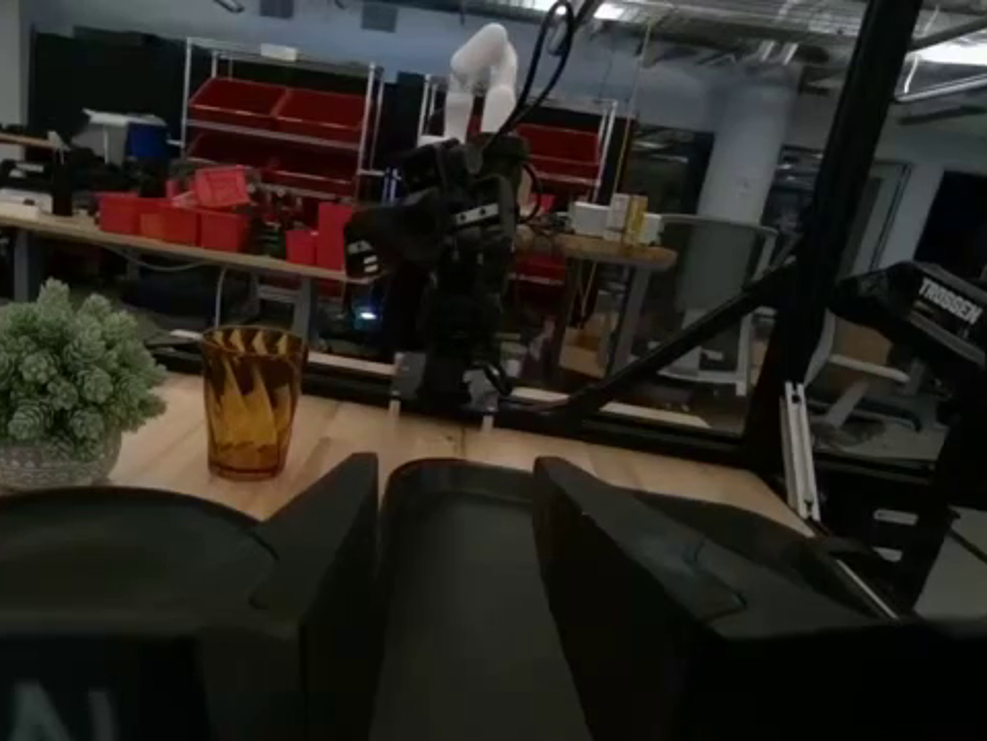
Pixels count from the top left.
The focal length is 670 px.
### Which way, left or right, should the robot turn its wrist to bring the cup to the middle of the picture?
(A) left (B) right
A

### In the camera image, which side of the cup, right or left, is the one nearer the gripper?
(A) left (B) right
B

